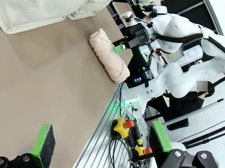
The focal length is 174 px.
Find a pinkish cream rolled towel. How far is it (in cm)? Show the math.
Position in the image: (109, 54)
Edges: (93, 33), (124, 80)
Span in the image = √((124 − 93)² + (80 − 33)²) = 56 px
Real span ≈ 21.3 cm
Distance = focal length × real span / span in the image = 174 × 21.3 / 56 = 66.2 cm
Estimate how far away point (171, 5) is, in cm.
376.0
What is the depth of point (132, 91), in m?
1.036
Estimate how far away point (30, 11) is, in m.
0.307
